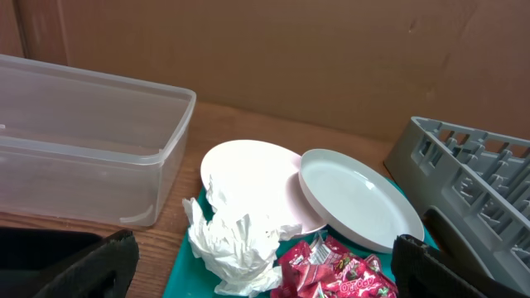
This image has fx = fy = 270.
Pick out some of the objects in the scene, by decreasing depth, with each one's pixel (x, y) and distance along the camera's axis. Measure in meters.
white round plate: [262, 174]; 0.403 m
white round plate: [353, 198]; 0.390 m
clear plastic bin: [74, 143]; 0.385 m
gray dish rack: [477, 181]; 0.329 m
teal tray: [189, 277]; 0.245 m
red candy wrapper: [326, 268]; 0.241 m
crumpled white tissue: [239, 245]; 0.226 m

